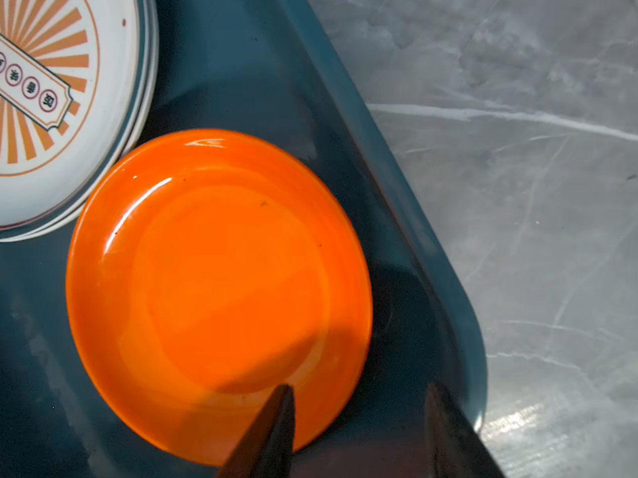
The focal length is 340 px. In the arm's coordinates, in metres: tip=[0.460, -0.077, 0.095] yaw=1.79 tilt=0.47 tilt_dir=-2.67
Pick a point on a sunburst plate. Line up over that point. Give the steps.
Sunburst plate: pixel (11, 61)
Going straight down, the gripper lands at: (380, 320)
Error right in the picture: about -0.200 m
Error up in the picture: about 0.124 m
Picture right, in the arm's axes = (cos(yaw), sin(yaw)) = (cos(1.79), sin(1.79)) = (-0.217, 0.976)
Picture up, in the arm's axes = (-sin(yaw), cos(yaw)) = (-0.976, -0.217)
Move = error right * picture right + error up * picture up = -0.200 * (-0.217, 0.976) + 0.124 * (-0.976, -0.217) = (-0.078, -0.222) m
Target = tip + move = (0.460, -0.077) + (-0.078, -0.222) = (0.382, -0.299) m
Distance to move = sqrt((-0.078)^2 + (-0.222)^2) = 0.235 m
Lined up before the move (within 0.02 m)? 0.235 >= 0.02, so no
